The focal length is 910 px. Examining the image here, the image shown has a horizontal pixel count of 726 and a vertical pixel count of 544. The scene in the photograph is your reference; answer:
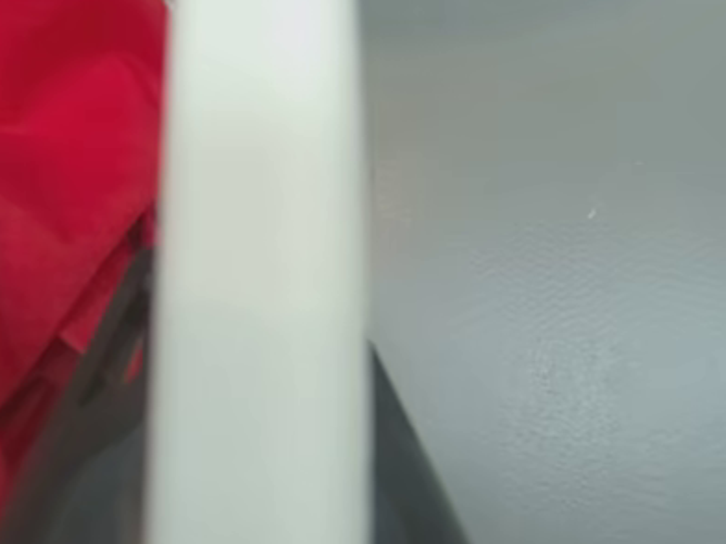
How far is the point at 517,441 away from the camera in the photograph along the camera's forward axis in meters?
0.222

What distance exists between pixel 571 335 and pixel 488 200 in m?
0.038

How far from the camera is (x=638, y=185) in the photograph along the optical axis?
0.230 metres

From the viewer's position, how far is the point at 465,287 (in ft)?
0.751

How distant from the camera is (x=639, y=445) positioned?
22.1 cm

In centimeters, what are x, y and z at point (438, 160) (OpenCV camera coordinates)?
(1.8, -2.8, 23.4)

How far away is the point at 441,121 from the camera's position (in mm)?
235

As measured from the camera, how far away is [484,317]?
0.746ft

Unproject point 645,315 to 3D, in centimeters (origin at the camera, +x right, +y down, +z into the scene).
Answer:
(6.6, 1.0, 22.5)

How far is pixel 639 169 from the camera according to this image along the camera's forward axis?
0.231 metres

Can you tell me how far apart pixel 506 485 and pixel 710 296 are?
0.065 metres

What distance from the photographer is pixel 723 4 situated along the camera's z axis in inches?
9.29

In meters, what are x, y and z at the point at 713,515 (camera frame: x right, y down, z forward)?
(0.079, 0.055, 0.218)

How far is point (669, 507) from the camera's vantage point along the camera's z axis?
0.717 ft
